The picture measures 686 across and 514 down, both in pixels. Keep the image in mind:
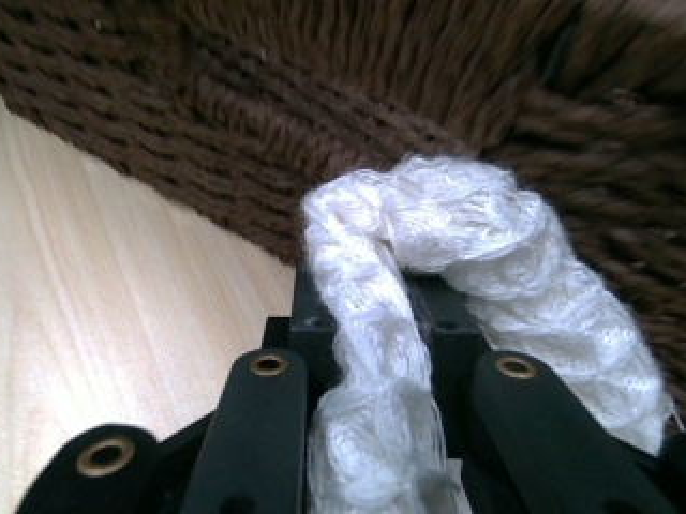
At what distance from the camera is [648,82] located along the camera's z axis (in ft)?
0.216

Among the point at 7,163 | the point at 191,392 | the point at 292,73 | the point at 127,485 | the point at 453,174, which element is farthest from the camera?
the point at 7,163

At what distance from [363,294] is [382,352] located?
0.037 ft

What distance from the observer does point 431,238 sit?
3.15 inches

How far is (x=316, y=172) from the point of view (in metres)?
0.123

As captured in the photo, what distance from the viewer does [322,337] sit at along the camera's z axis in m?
0.077

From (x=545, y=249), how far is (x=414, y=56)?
1.52 inches

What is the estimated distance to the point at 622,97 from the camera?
68 mm

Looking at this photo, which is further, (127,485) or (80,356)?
(80,356)

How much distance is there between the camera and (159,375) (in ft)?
0.497

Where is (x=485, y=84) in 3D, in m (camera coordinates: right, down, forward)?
(0.023, -0.028, 0.076)

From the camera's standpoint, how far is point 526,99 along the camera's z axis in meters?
0.075

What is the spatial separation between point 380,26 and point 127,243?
14.1 cm

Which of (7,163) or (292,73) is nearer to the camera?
(292,73)

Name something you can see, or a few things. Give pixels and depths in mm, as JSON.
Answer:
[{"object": "cloth", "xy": [466, 225], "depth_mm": 78}]

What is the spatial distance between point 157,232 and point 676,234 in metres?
0.167

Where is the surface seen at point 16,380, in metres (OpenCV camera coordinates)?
(-0.107, 0.041, 0.147)

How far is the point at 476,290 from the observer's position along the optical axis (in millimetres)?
85
